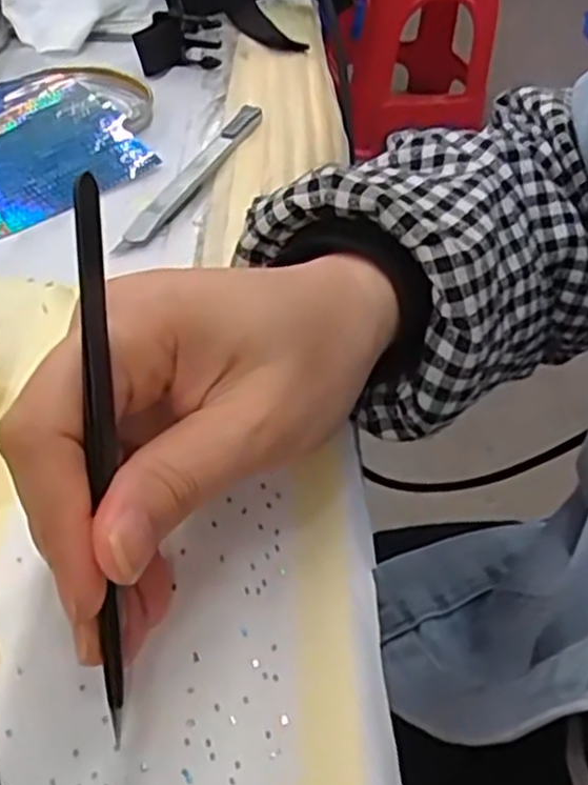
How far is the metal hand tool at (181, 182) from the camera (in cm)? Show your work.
Opposite edges: (261, 108), (119, 254)
Physical size parallel to the image plane ≈ 9.8 cm
Size in pixels = sqrt((261 - 119)^2 + (254 - 108)^2) = 204 px
Focal length ≈ 800 px
Depth = focal length * physical size / size in pixels = 800 * 9.8 / 204 = 38.4 cm
